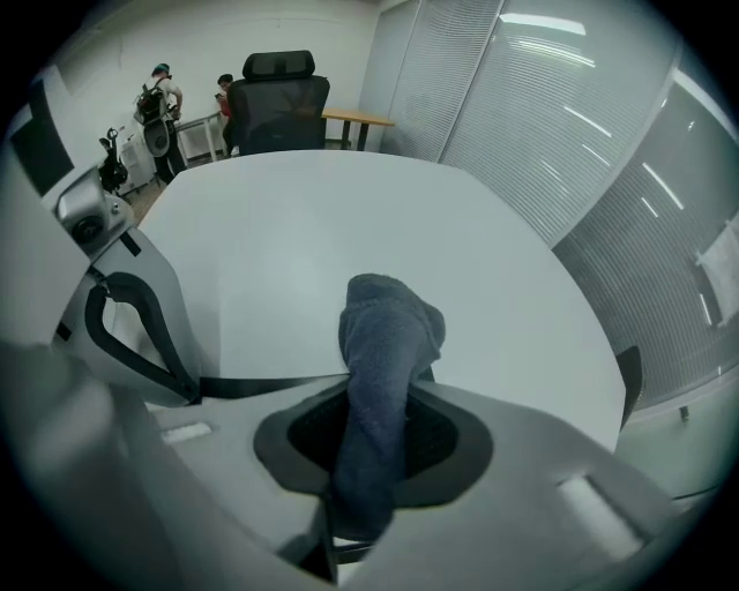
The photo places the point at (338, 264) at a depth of 18.7 cm.
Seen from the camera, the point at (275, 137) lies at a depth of 67.3 cm.
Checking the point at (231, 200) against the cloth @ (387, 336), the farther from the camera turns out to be the point at (231, 200).
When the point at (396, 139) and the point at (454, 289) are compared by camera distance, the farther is the point at (396, 139).
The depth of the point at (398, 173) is 38.3 cm.
